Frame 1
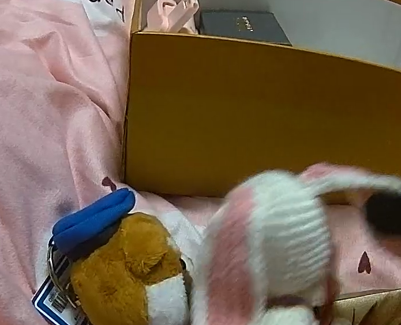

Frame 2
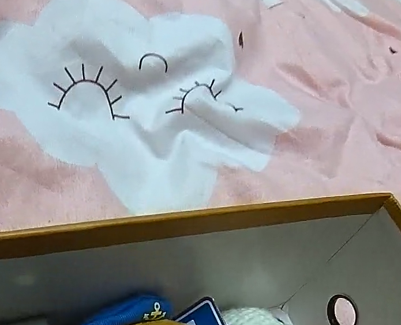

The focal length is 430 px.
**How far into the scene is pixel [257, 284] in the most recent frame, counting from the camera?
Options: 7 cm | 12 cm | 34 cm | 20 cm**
20 cm

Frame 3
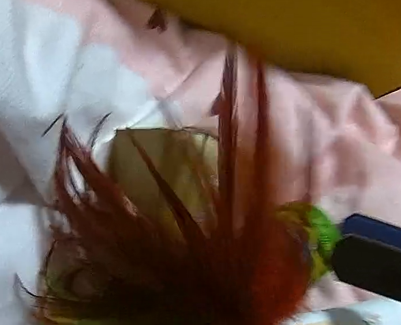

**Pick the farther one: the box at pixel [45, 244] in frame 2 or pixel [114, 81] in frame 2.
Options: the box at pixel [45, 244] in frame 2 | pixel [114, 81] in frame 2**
pixel [114, 81] in frame 2

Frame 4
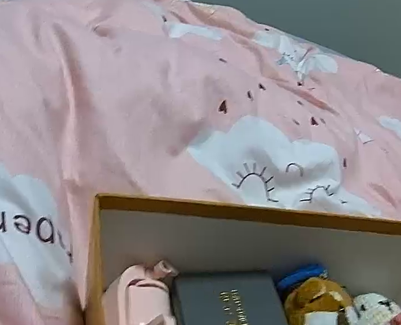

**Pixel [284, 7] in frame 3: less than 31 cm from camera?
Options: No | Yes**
Yes

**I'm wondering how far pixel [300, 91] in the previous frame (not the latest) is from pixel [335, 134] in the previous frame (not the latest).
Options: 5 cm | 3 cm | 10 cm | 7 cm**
3 cm

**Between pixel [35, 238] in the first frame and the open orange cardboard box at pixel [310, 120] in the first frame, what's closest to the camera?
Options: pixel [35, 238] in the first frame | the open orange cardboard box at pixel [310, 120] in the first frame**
pixel [35, 238] in the first frame

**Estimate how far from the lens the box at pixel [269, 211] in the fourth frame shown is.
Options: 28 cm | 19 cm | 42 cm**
28 cm

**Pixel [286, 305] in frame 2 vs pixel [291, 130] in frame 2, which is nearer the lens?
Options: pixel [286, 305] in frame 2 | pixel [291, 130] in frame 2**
pixel [286, 305] in frame 2

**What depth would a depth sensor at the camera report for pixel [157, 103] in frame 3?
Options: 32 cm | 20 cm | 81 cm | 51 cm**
20 cm

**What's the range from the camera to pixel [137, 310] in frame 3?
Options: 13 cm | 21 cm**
13 cm

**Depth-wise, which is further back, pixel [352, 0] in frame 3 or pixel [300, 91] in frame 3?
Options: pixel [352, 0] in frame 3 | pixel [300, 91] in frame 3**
pixel [300, 91] in frame 3

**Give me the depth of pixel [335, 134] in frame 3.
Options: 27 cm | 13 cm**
27 cm

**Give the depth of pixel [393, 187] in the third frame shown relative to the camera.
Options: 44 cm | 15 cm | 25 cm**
25 cm

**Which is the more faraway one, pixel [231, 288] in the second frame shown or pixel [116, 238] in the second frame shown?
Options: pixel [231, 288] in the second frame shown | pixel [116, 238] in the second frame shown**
pixel [231, 288] in the second frame shown

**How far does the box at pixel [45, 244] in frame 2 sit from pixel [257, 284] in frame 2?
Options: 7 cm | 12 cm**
12 cm

